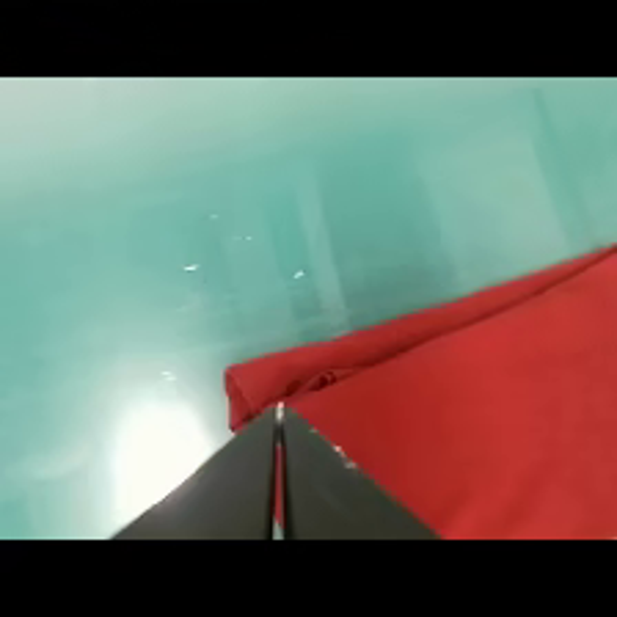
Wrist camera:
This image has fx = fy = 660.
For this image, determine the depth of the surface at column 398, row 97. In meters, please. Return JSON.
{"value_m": 0.508}
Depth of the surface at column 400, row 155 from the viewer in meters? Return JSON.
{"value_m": 0.496}
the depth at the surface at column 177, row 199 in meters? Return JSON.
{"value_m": 0.487}
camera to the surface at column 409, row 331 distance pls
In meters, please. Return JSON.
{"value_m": 0.457}
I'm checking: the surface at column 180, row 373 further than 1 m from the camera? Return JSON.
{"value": false}
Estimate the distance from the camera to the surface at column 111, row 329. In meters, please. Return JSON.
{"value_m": 0.463}
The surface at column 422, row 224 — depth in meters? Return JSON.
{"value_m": 0.484}
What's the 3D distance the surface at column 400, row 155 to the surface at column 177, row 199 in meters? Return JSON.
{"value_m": 0.169}
